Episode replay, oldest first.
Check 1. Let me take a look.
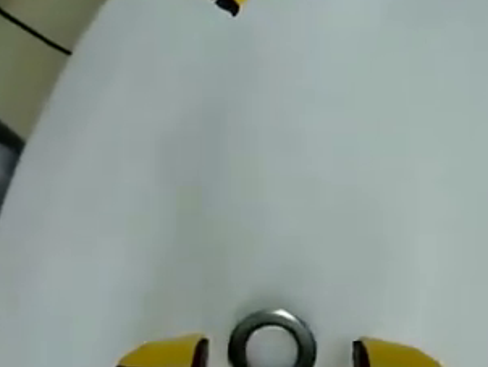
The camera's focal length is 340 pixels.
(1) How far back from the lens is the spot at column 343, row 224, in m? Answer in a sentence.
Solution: Measured from the camera, the spot at column 343, row 224 is 0.142 meters away.
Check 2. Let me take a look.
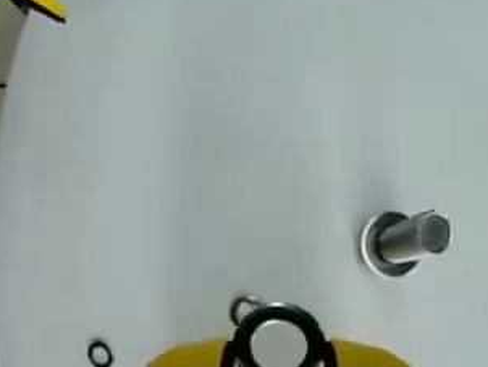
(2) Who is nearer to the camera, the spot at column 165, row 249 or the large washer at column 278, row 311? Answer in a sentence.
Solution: Out of the spot at column 165, row 249 and the large washer at column 278, row 311, closest to the camera is the large washer at column 278, row 311.
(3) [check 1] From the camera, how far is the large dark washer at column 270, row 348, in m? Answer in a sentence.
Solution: The depth of the large dark washer at column 270, row 348 is 0.124 meters.
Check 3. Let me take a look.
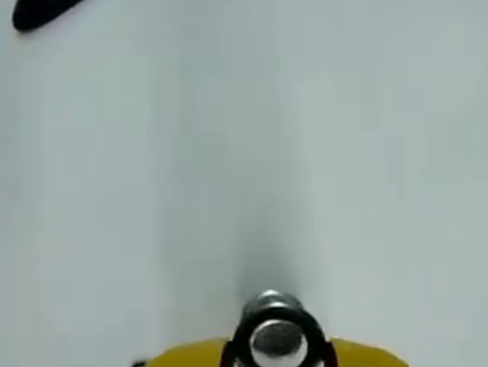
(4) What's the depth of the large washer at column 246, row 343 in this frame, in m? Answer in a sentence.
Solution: The large washer at column 246, row 343 has a depth from the camera of 0.124 meters.
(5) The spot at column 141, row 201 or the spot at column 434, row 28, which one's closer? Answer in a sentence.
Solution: For the spot at column 434, row 28 versus the spot at column 141, row 201, closer to the camera is the spot at column 141, row 201.
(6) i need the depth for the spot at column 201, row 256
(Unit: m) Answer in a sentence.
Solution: The spot at column 201, row 256 has a depth from the camera of 0.197 meters.
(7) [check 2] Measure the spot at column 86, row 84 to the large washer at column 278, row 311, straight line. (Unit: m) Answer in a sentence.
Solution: The real-world distance between the spot at column 86, row 84 and the large washer at column 278, row 311 is approximately 0.210 meters.
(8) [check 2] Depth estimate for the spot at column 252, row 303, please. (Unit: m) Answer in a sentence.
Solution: The spot at column 252, row 303 has a depth from the camera of 0.182 meters.
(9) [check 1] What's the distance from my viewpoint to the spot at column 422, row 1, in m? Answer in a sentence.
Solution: Looking through the camera, the spot at column 422, row 1 is about 0.197 meters away.
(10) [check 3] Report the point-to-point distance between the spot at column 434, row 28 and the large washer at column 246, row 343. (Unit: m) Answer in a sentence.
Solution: Between the spot at column 434, row 28 and the large washer at column 246, row 343, the distance is 0.285 meters.
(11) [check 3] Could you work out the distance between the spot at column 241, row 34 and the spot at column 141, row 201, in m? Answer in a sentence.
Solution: The Euclidean distance from the spot at column 241, row 34 to the spot at column 141, row 201 measures 0.143 meters.
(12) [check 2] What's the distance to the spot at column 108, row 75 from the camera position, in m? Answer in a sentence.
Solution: The spot at column 108, row 75 has a depth from the camera of 0.232 meters.
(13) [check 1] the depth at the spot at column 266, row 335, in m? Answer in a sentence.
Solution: The camera depth at the spot at column 266, row 335 is 0.126 meters.
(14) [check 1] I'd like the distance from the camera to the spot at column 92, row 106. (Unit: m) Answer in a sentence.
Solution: Judging by eye, the spot at column 92, row 106 is 0.174 meters from the camera.
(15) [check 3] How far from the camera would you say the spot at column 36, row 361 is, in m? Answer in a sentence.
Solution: The distance from the camera to the spot at column 36, row 361 comes out to 0.179 meters.
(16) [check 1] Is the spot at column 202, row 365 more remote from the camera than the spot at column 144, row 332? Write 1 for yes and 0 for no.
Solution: 0
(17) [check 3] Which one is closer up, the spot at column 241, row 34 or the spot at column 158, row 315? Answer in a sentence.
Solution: Between the spot at column 241, row 34 and the spot at column 158, row 315, the one closer to the camera is the spot at column 158, row 315.
